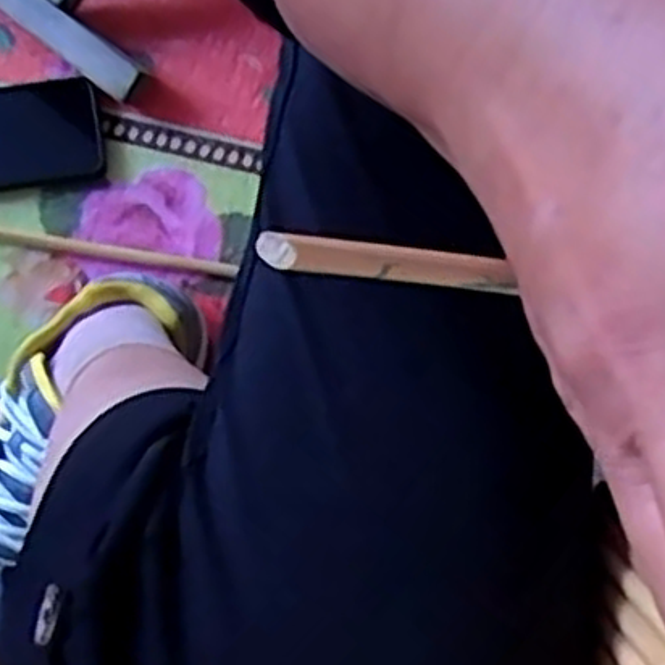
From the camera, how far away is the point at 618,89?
0.162m

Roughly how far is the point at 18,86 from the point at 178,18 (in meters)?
0.124

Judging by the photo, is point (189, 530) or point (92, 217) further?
point (92, 217)

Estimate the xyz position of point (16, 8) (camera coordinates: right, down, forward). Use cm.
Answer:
(-21.0, -21.6, 70.2)

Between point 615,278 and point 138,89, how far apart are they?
59.5cm

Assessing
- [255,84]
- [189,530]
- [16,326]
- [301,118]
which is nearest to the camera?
[189,530]

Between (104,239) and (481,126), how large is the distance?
1.723ft

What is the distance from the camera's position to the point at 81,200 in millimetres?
686

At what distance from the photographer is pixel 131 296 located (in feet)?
1.916

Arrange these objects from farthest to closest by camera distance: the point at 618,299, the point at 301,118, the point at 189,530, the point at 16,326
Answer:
the point at 16,326
the point at 301,118
the point at 189,530
the point at 618,299

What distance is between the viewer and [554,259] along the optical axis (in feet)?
0.551

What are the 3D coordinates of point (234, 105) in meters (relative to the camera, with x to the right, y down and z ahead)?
(-0.068, -0.156, 0.735)

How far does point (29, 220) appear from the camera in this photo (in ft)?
2.211

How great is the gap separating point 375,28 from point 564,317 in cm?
7.5

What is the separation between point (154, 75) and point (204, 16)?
64mm

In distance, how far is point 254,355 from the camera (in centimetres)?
32.6

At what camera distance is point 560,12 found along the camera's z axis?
17.6 centimetres

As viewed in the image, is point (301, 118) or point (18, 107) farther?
point (18, 107)

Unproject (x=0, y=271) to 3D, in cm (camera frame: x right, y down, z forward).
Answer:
(-21.0, -3.8, 66.2)

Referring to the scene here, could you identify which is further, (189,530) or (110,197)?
(110,197)

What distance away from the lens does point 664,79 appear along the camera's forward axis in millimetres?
157

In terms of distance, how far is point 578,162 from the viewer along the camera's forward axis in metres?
0.167

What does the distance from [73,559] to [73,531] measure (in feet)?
0.053
